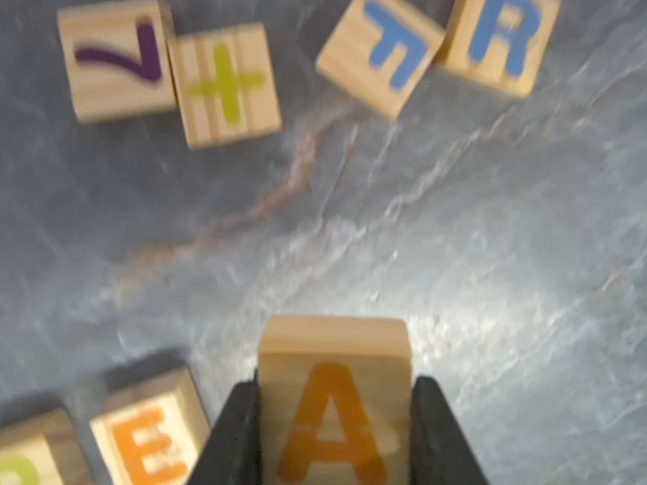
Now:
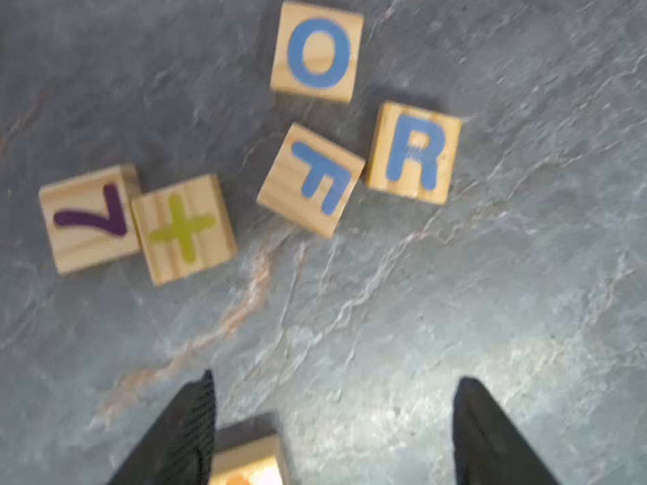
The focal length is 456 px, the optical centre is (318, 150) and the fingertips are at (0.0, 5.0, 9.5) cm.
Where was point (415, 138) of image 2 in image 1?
[506, 14]
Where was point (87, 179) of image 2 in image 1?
[117, 13]
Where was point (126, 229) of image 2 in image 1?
[160, 77]
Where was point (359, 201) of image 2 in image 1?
[425, 86]
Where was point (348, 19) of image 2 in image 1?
out of view
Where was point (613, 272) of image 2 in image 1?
out of view
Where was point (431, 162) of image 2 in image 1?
[521, 46]
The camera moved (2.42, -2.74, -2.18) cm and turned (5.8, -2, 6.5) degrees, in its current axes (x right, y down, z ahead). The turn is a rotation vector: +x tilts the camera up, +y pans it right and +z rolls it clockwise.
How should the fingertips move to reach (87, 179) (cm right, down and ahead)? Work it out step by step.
Match in image 1: (117, 13)
Lens distortion: small, but non-square pixels can throw off triangulation
Depth ≈ 16.0 cm
Right of the camera = (x − centre x) × depth ÷ focal length = (87 − 318) × 16.0 ÷ 456 = -8.1 cm
Down from the camera = (y − centre y) × depth ÷ focal length = (179 − 150) × 16.0 ÷ 456 = 1.0 cm
Offset = (right, down, depth) − fingertips = (-8.1, 1.0, 16.0) − (0.0, 5.0, 9.5) = (-8.1, -4.0, 6.5) cm
Would the fingertips close on that exact spot? no
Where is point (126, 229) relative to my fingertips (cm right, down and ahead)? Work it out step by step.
Match in image 1: (160, 77)
Lens distortion: small, but non-square pixels can throw off triangulation
Depth ≈ 16.0 cm
Right of the camera ≈ -6.8 cm
Down from the camera ≈ 2.6 cm
Offset = (right, down, depth) − fingertips = (-6.8, 2.6, 16.0) − (0.0, 5.0, 9.5) = (-6.8, -2.4, 6.5) cm
Would the fingertips close on that exact spot? no
